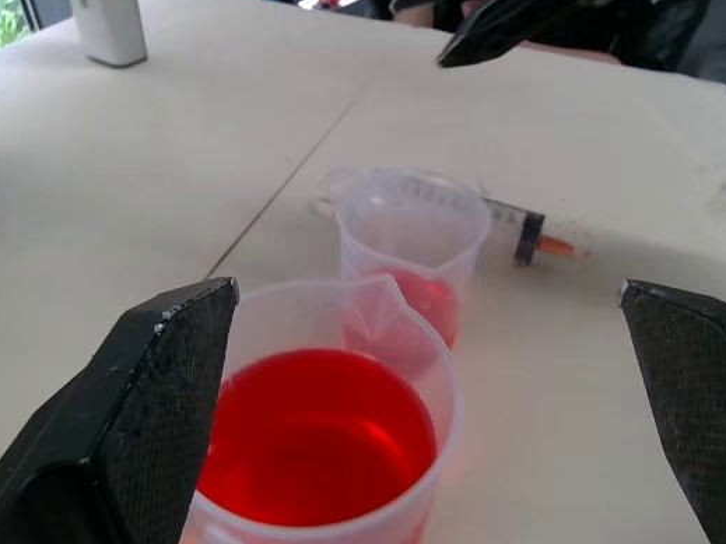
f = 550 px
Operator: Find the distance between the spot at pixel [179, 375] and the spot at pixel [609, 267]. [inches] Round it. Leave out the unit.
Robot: 14
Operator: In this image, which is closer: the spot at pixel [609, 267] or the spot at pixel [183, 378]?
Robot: spot at pixel [183, 378]
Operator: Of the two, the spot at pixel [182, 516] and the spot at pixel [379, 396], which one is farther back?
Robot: spot at pixel [379, 396]
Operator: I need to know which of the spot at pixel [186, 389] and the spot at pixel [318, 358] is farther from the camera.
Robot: spot at pixel [318, 358]
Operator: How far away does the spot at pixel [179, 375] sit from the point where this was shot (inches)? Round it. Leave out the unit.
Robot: 3
